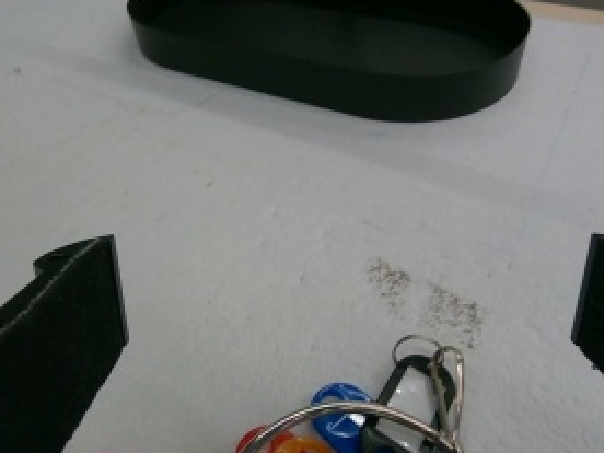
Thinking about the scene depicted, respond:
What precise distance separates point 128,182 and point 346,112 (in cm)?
13.3

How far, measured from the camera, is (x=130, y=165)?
0.875 ft

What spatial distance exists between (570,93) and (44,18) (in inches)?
16.91

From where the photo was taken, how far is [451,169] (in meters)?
0.249

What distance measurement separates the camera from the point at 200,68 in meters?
0.326

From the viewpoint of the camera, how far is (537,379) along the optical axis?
0.165 metres

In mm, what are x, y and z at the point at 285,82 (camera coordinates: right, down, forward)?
(-10, -90, 297)

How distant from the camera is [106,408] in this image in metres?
0.166

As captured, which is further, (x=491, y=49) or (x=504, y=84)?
(x=491, y=49)

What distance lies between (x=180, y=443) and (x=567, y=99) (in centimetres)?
28.5

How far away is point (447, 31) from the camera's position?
354mm

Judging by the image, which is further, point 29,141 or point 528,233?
point 29,141

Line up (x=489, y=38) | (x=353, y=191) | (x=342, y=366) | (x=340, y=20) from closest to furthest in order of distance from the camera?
(x=342, y=366) → (x=353, y=191) → (x=489, y=38) → (x=340, y=20)

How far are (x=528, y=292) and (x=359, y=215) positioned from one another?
8.0cm

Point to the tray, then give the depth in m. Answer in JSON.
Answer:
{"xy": [331, 38], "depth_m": 0.360}

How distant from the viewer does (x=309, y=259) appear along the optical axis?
0.211m

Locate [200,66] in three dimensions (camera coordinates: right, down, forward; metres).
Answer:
(-0.069, -0.109, 0.324)

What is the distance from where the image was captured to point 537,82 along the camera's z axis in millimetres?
306
